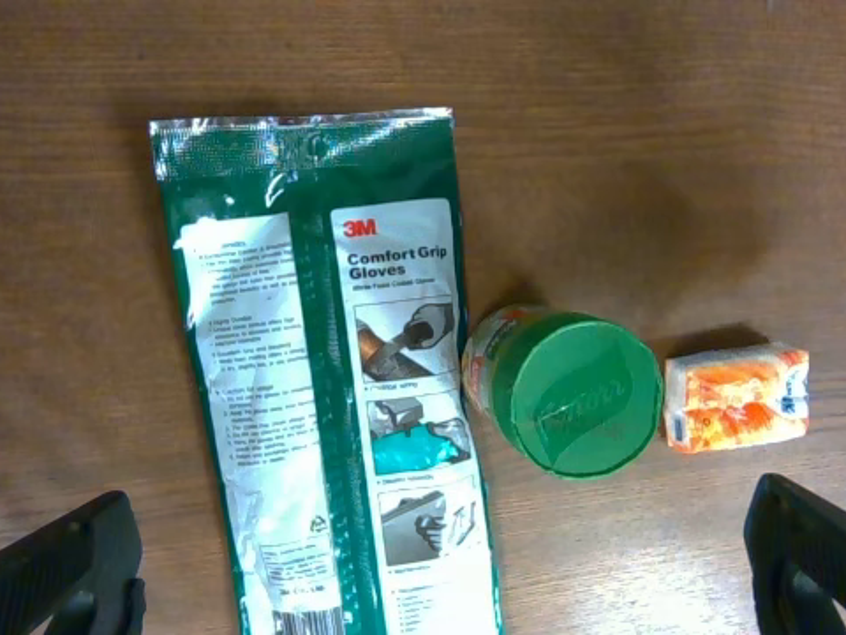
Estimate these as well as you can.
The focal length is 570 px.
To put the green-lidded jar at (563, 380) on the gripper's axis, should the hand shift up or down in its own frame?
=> Down
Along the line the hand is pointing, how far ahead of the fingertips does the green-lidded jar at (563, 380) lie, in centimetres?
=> 12.1 centimetres
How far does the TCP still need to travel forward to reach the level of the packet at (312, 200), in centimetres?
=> 19.8 centimetres
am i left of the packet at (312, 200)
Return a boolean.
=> False
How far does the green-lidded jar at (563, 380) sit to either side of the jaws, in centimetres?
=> Right: 5.3 centimetres
